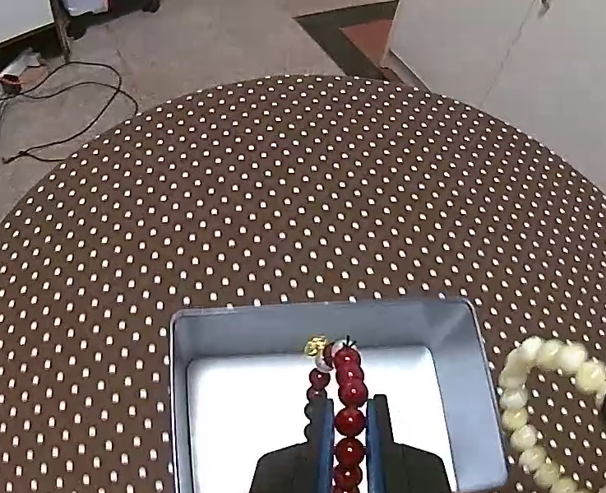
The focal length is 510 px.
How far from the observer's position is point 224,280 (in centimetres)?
29.5

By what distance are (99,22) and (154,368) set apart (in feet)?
5.210

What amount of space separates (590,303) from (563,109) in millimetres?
791

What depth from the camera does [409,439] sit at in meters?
0.253

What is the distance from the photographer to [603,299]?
0.317 m

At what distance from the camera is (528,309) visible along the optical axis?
30.6 cm

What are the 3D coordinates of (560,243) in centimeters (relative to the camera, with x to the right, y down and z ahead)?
(18.9, -0.5, 33.9)

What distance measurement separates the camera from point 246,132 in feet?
1.170

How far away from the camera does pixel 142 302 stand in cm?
28.1

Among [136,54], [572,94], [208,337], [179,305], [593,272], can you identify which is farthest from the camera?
[136,54]

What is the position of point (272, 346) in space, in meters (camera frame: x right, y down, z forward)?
(-0.016, 0.052, 0.262)

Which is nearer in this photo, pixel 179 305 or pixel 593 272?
pixel 179 305

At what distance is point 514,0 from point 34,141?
1.210 m

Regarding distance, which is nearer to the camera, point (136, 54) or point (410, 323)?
point (410, 323)

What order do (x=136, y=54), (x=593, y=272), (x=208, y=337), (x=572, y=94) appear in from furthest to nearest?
(x=136, y=54)
(x=572, y=94)
(x=593, y=272)
(x=208, y=337)

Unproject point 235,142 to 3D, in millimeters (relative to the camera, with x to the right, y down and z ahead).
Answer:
(-48, -73, 351)

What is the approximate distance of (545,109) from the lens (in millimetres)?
990

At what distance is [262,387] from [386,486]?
0.614 ft

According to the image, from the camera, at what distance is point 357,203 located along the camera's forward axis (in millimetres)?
334

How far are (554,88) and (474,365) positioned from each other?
0.931 m

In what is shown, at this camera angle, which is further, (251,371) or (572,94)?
(572,94)

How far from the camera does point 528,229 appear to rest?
0.341 m

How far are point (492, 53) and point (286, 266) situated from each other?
39.01 inches
